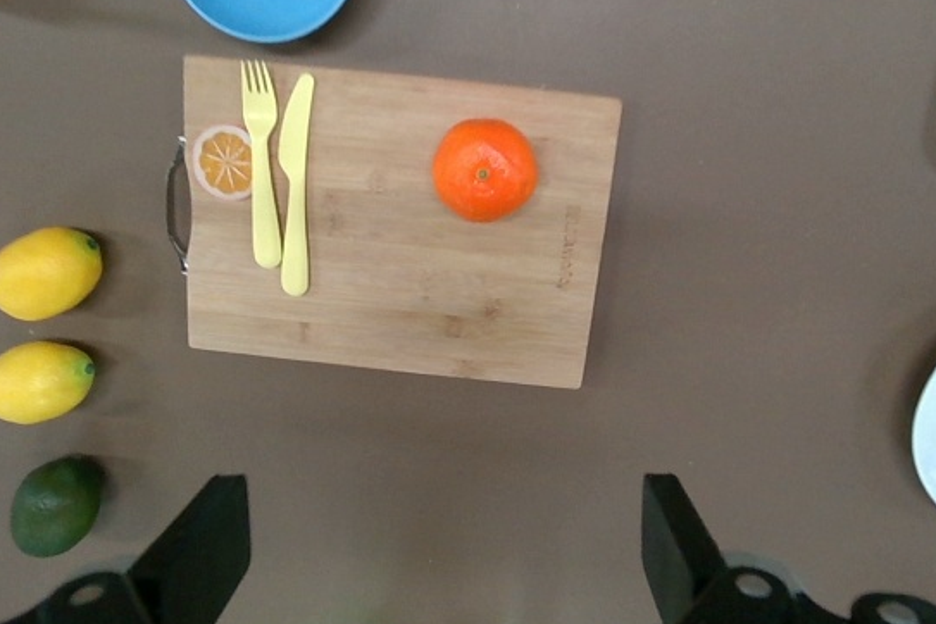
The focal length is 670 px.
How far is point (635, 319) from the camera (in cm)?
55.5
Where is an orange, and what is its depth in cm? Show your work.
Position in the image: (486, 168)
Edge pixels: (433, 170), (536, 170)
Size in the image = 536 − 433 = 103 px
Actual size ≈ 7.2 cm
Distance from the camera = focal length × actual size / size in the image = 670 × 7.2 / 103 = 46.8 cm
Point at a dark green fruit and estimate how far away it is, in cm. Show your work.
Position in the image: (57, 500)
Edge pixels: (57, 459), (57, 554)
Size in the image = 554 − 459 = 95 px
Actual size ≈ 7.8 cm
Distance from the camera = focal length × actual size / size in the image = 670 × 7.8 / 95 = 55.0 cm
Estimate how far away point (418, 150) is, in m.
0.510
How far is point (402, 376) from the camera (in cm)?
57.1
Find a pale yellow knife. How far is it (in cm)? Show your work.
Position in the image: (299, 109)
Edge pixels: (291, 293), (297, 81)
Size in the image = √((297 − 291)² + (293 − 81)²) = 212 px
Actual size ≈ 16.7 cm
Distance from the camera = focal length × actual size / size in the image = 670 × 16.7 / 212 = 52.8 cm
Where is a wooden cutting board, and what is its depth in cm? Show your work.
Position in the image: (421, 290)
Edge pixels: (191, 200), (601, 244)
Size in the image = √((601 − 191)² + (244 − 200)²) = 412 px
Actual size ≈ 32.5 cm
Distance from the camera = focal length × actual size / size in the image = 670 × 32.5 / 412 = 52.9 cm
